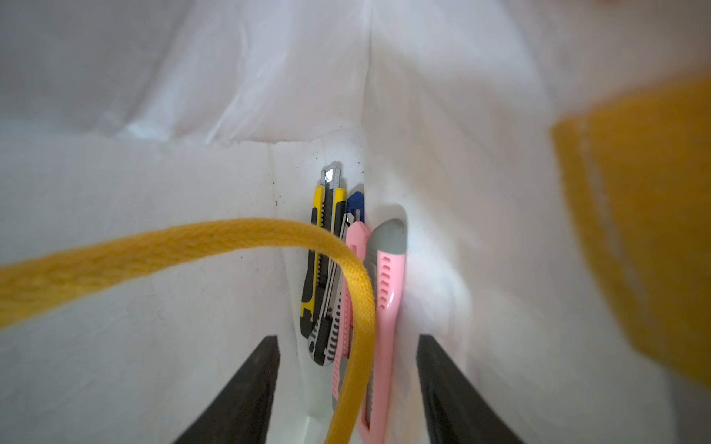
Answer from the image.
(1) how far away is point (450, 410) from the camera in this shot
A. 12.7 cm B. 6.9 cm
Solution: B.
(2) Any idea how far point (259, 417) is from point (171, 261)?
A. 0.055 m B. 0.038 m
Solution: A.
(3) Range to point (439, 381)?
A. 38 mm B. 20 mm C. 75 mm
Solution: C.
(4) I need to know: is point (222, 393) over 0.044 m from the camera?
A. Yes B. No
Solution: A.
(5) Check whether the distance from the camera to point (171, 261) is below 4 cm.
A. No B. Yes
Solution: A.
